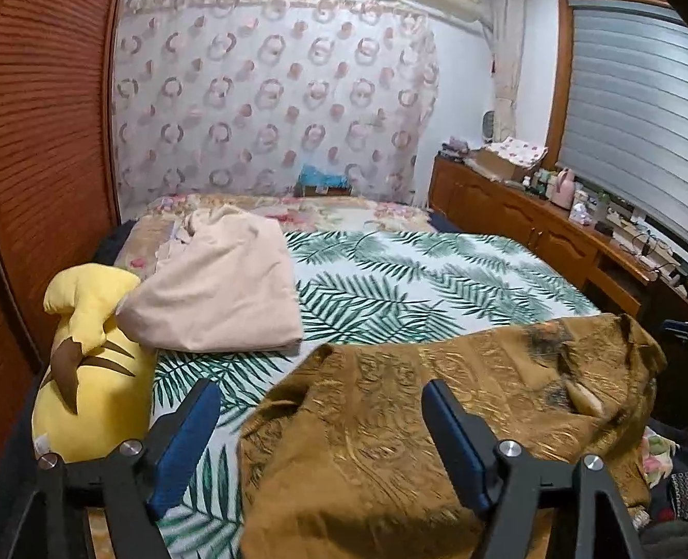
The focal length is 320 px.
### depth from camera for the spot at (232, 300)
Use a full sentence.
The z-distance from the camera to the spot at (232, 300) is 29.9 cm.

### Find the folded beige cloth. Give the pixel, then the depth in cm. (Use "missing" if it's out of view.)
(225, 292), 30.3 cm

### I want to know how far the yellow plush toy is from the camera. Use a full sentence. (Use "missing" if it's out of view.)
In camera coordinates, the yellow plush toy has a depth of 28.7 cm.

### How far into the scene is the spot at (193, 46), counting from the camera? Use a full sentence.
The depth at the spot at (193, 46) is 143.3 cm.

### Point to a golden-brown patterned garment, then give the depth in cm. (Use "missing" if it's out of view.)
(384, 438), 19.4 cm

